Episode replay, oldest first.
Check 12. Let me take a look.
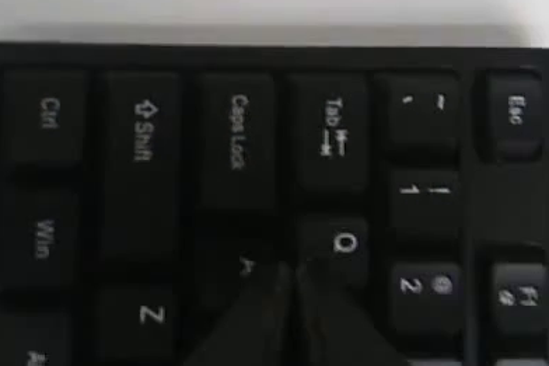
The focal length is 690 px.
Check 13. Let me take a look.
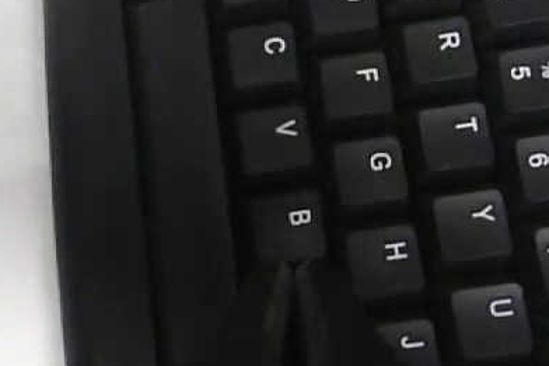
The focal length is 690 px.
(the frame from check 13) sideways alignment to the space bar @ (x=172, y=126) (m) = left 0.025
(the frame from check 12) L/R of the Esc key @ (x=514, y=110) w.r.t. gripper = right
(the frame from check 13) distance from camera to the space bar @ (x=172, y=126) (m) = 0.149
